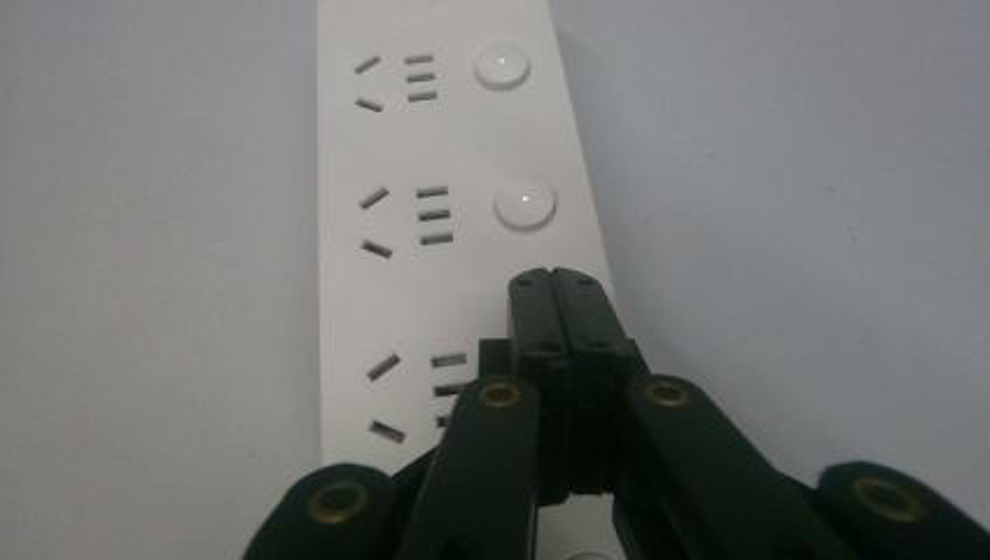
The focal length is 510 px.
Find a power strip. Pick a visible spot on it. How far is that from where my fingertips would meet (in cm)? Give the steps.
Where the fingertips would meet: at (534, 318), depth ≈ 11.2 cm
Power strip: at (458, 204), depth ≈ 12.1 cm
Ahead = object depth − fingertip depth = 12.1 − 11.2 = 0.9 cm
Right of the fingertips ≈ -1.7 cm
Down from the fingertips ≈ -2.7 cm
Total distance = √(ahead² + right² + down²) = √(0.9² + (-1.7)² + (-2.7)²) = 3.3 cm
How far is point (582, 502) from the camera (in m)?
0.081
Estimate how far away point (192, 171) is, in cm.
16.4
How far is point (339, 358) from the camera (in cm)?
10.9
